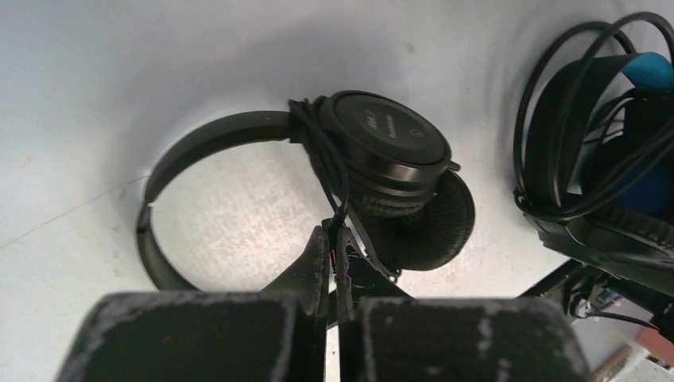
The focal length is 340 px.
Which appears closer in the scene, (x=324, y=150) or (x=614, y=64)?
(x=324, y=150)

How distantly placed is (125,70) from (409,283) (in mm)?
256

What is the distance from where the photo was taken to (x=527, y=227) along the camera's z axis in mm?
355

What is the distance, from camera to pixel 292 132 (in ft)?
0.589

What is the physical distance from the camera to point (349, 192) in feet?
0.509

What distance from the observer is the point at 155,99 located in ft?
0.518

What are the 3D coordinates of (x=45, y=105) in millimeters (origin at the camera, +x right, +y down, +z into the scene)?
(-122, -36, 141)

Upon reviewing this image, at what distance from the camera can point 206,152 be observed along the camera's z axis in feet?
0.569

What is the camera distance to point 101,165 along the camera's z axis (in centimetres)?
15.8

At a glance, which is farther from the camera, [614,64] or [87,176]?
[614,64]

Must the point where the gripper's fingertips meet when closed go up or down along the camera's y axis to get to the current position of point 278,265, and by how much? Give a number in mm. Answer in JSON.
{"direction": "down", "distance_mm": 31}

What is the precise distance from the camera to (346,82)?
198 mm

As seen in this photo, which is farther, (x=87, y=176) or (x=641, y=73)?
(x=641, y=73)

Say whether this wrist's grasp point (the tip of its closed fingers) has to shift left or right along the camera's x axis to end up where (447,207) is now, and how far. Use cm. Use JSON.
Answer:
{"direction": "right", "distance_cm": 6.3}

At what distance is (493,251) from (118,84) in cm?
33.5

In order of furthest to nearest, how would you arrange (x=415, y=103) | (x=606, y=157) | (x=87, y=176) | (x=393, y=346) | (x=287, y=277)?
(x=606, y=157), (x=415, y=103), (x=87, y=176), (x=287, y=277), (x=393, y=346)

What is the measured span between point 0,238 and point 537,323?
0.209m

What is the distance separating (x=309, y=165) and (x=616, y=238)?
0.823ft

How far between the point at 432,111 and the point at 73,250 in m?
0.224

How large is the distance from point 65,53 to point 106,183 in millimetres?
58

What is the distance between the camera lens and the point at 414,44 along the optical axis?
208 millimetres

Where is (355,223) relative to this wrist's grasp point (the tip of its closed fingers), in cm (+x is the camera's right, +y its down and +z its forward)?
(1.0, -0.3, 1.4)

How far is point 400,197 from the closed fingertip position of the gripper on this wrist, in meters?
0.035

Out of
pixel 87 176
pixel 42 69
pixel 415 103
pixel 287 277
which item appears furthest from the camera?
pixel 415 103

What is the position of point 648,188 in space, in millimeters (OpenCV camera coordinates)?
(278, -3, 305)

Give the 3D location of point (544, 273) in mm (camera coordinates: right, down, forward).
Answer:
(252, 100, 417)

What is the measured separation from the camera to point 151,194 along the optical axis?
6.66 inches
